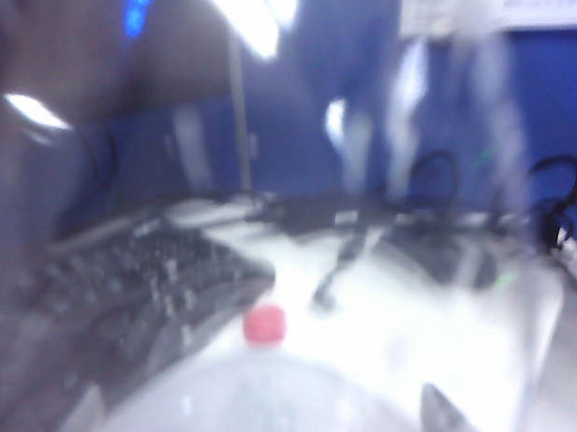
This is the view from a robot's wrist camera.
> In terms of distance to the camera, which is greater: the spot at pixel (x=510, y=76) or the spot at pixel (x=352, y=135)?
My answer is the spot at pixel (x=352, y=135).
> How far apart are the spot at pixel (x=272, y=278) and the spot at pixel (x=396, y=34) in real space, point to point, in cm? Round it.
About 38 cm, straight-line.
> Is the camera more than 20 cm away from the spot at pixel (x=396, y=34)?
Yep.
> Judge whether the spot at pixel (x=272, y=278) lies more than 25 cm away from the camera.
Yep.
